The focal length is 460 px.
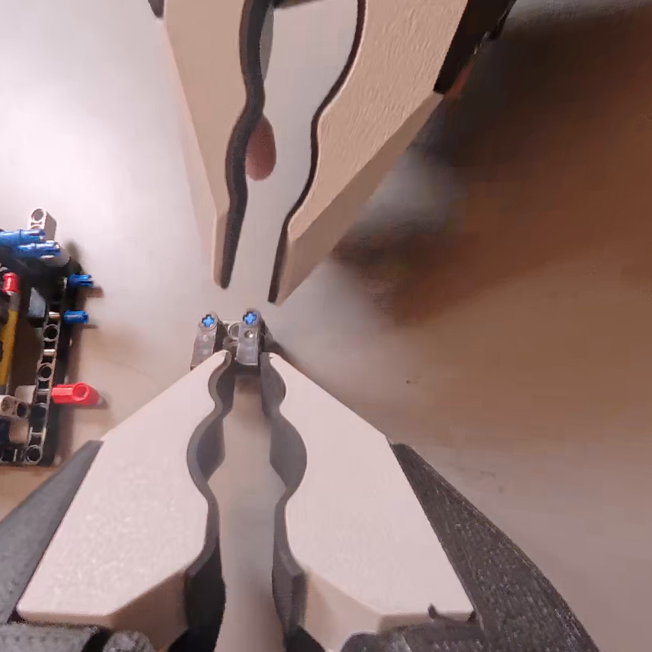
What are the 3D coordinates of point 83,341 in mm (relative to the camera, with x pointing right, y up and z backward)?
(-100, -7, -177)

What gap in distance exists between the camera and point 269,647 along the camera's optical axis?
0.448ft

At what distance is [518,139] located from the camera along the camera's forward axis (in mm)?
201

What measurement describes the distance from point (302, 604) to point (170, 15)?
0.12m

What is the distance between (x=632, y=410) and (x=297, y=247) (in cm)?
12.1

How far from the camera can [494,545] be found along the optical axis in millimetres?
75

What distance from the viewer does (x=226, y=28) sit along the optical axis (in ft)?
0.37

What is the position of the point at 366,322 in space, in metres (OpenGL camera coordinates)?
(0.013, 0.000, -0.177)

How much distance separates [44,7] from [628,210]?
10.93 inches

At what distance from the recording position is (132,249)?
0.19 metres

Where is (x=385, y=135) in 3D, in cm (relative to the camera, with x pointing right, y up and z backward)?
(1.2, 4.2, -11.8)

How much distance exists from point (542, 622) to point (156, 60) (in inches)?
9.94

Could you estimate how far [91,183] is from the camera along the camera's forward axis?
203 millimetres

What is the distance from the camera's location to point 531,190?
7.60 inches

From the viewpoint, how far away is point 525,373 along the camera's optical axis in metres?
0.17

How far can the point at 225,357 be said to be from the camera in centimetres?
12.5

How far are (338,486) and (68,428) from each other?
0.13m
